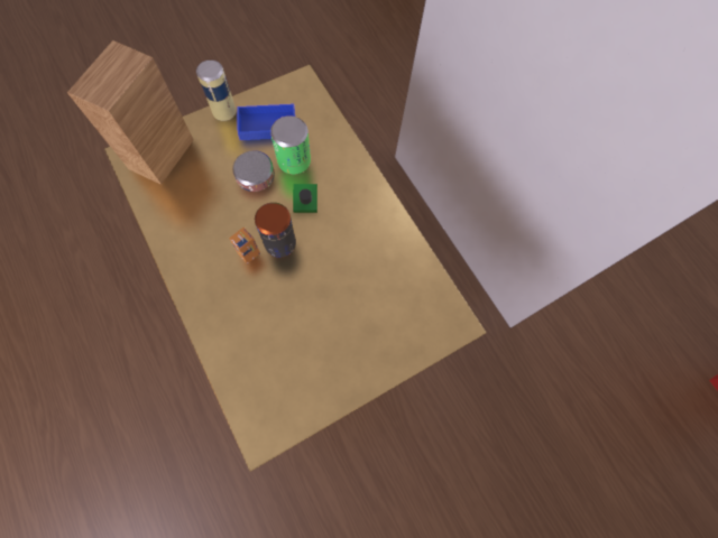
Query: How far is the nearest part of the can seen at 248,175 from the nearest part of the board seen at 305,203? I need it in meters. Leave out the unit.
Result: 0.046
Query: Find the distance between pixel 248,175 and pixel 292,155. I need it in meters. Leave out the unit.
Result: 0.106
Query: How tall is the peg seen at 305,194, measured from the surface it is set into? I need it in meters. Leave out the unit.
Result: 0.021
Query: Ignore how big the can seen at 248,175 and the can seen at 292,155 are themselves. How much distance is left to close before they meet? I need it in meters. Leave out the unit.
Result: 0.012
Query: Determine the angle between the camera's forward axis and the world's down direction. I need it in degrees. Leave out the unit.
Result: 20
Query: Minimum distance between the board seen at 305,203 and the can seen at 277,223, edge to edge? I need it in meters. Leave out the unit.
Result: 0.040
